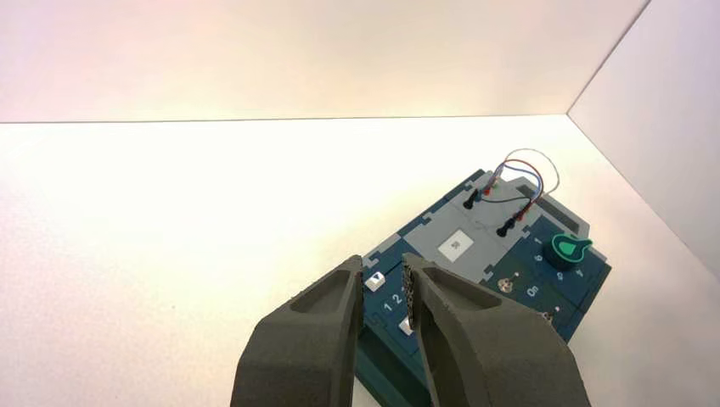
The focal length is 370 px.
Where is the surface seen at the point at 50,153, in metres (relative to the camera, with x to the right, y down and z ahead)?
(-0.423, -0.073, 0.499)

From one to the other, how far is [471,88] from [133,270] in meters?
0.639

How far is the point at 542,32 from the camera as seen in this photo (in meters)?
0.660

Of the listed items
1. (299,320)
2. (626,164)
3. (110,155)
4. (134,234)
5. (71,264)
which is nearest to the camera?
(299,320)

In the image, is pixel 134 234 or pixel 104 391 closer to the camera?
pixel 104 391

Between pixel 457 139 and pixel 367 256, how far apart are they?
39.4 cm

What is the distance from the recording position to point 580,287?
1.462ft

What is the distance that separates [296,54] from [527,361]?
22.47 inches

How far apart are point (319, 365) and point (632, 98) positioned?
88.0 centimetres

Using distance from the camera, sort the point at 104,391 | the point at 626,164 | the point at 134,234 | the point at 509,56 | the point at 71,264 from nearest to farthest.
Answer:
the point at 104,391, the point at 71,264, the point at 134,234, the point at 509,56, the point at 626,164

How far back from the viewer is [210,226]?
48.1cm

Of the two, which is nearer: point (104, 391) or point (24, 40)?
point (104, 391)

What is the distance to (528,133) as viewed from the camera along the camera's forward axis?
2.560 ft

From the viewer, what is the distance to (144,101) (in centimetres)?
54.7

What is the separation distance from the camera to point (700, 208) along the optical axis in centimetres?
63.4

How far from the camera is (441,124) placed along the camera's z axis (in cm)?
73.5

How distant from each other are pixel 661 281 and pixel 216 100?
773 mm

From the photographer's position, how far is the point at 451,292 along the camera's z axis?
0.323 feet

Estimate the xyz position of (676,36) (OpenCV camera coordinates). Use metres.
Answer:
(0.552, -0.297, 0.635)

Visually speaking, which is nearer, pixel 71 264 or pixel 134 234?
pixel 71 264

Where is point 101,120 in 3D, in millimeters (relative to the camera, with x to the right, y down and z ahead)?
(-389, -130, 551)

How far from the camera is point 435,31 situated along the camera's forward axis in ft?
1.962

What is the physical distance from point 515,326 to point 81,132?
646 millimetres
